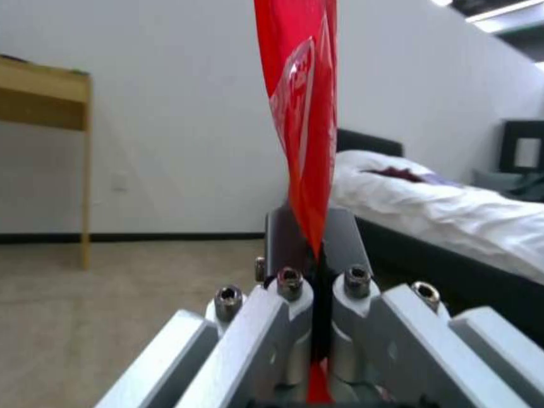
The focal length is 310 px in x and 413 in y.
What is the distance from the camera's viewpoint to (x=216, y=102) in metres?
2.431

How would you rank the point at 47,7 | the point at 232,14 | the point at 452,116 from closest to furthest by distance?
1. the point at 47,7
2. the point at 232,14
3. the point at 452,116

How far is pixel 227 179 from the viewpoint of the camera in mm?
2550

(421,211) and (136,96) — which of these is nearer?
(421,211)

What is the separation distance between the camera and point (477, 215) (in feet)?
4.784

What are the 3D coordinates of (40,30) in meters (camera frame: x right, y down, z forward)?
(-1.390, -0.781, 1.858)

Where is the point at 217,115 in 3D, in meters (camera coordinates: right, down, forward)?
(-0.428, -0.526, 2.447)

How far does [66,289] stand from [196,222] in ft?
3.484

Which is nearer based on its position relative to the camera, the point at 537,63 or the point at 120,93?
the point at 120,93

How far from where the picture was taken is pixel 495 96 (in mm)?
4318

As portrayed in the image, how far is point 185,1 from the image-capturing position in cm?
222.6

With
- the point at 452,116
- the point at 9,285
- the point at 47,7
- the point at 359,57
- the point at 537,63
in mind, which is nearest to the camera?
the point at 9,285

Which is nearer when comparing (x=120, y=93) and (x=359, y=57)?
(x=120, y=93)

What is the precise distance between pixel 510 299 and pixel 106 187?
2.361 metres

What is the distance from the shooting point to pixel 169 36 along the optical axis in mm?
2208

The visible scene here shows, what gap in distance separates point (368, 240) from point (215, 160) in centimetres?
126.4

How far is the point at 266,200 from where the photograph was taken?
2.751m

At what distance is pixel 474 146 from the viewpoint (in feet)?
13.931

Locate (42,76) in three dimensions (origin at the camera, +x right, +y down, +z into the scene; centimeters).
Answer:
(-114.5, -47.9, 154.2)

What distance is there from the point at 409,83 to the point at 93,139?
3.150 meters

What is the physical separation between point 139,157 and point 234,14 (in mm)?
1099

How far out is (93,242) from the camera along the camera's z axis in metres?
2.121

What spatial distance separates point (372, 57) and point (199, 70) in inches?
71.61
